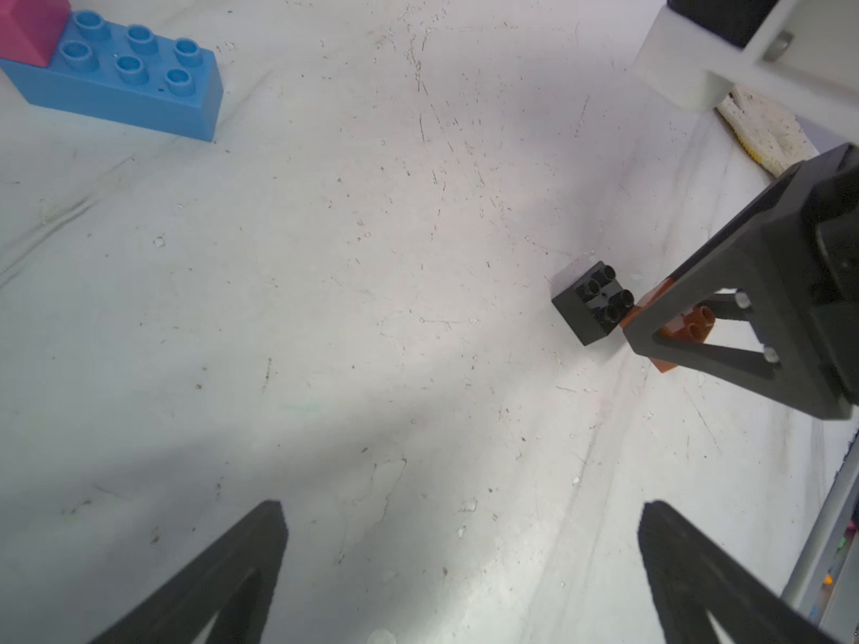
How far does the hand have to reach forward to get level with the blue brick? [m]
0.102
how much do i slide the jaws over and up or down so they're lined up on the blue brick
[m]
left by 0.133, then up by 0.104
